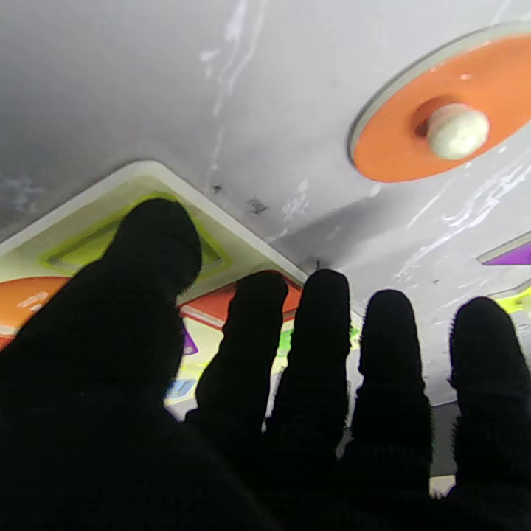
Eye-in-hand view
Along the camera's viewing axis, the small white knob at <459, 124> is 9 cm out.
